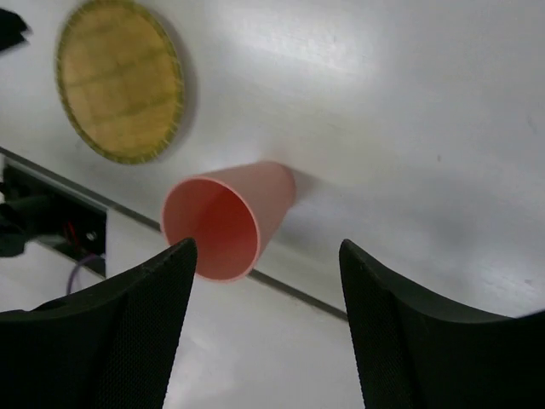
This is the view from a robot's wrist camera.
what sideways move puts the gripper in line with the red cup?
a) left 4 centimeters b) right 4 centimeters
a)

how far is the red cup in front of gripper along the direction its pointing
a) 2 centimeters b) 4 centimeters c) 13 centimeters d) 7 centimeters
c)

